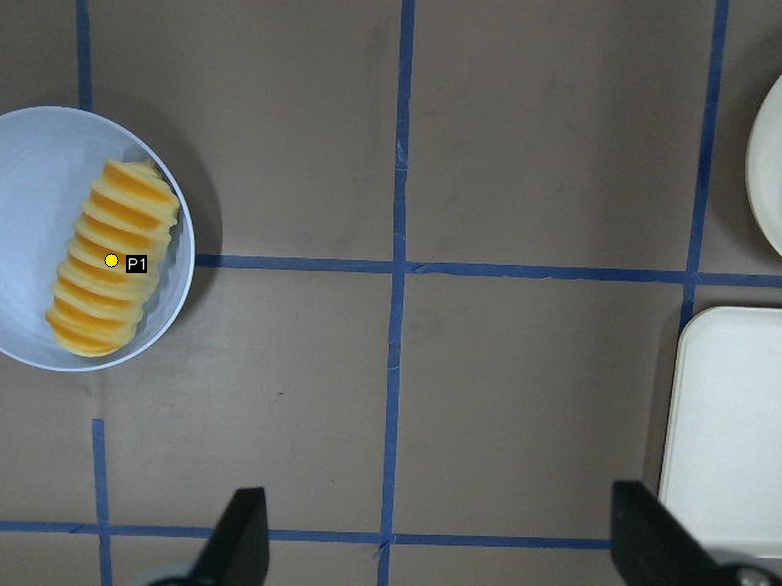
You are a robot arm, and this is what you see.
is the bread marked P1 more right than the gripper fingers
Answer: no
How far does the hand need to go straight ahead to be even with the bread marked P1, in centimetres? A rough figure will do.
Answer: Ignoring sideways offset, the bread marked P1 is ahead of the fingertips along the gripper's axis by 26 cm.
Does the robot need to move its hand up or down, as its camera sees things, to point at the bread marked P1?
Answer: From the wrist cam's viewpoint, getting the tool on the bread marked P1 means going up.
